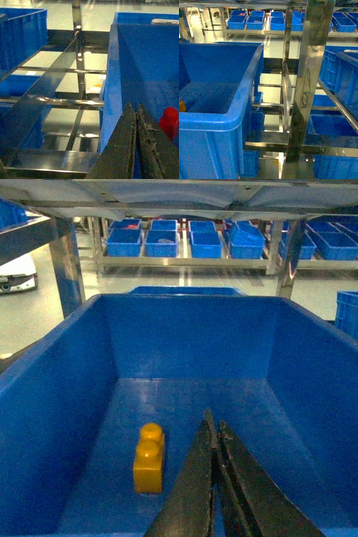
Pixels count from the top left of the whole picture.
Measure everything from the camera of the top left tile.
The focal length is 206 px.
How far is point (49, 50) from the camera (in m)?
1.00
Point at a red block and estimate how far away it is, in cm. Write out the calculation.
Location: (169, 122)
Edge pixels: (160, 118), (178, 127)
Size in pixels = sqrt((178 - 160)^2 + (127 - 118)^2) = 20 px
True size: about 3.7 cm
Distance = focal length * true size / size in pixels = 206 * 3.7 / 20 = 38.1 cm
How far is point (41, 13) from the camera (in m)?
0.91
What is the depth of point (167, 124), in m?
0.37
